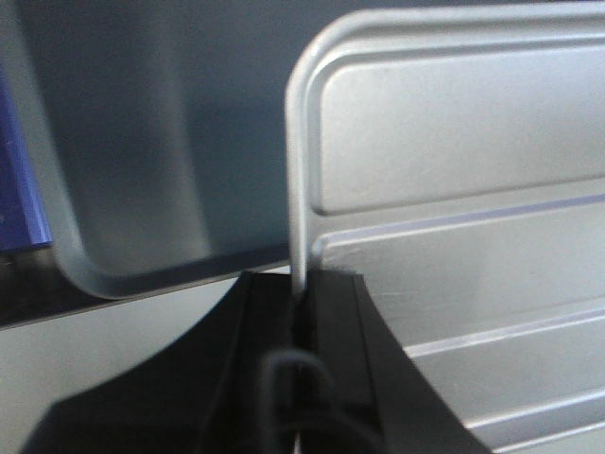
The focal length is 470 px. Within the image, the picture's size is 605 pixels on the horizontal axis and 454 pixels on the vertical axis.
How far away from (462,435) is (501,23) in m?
0.100

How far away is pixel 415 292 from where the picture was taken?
0.477 feet

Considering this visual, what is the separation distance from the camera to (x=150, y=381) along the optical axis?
0.067 metres

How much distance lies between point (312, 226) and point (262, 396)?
0.177 feet

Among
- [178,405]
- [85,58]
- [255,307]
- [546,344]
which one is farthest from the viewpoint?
[85,58]

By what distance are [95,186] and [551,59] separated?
0.204 m

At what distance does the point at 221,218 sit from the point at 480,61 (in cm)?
16.4

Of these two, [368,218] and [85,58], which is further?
[85,58]

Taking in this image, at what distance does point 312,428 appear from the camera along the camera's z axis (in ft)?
0.240

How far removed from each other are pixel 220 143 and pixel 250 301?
0.159m

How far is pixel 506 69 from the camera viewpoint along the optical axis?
0.418ft

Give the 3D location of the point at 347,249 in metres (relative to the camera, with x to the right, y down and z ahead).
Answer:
(0.016, 0.012, 0.129)

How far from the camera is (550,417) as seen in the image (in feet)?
0.593

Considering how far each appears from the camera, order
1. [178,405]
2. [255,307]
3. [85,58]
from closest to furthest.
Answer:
[178,405], [255,307], [85,58]

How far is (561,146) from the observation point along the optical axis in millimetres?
141

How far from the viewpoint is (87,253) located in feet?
0.800

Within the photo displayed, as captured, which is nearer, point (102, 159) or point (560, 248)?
point (560, 248)

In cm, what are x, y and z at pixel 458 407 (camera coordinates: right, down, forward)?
(5.9, 7.1, 16.8)

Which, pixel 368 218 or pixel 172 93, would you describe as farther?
pixel 172 93

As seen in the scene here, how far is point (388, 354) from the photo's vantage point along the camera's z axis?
0.271ft

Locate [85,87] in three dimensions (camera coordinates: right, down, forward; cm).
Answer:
(-9.9, -5.7, 23.0)

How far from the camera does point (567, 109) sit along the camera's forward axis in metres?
0.137

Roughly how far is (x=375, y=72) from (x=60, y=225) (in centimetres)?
18.2
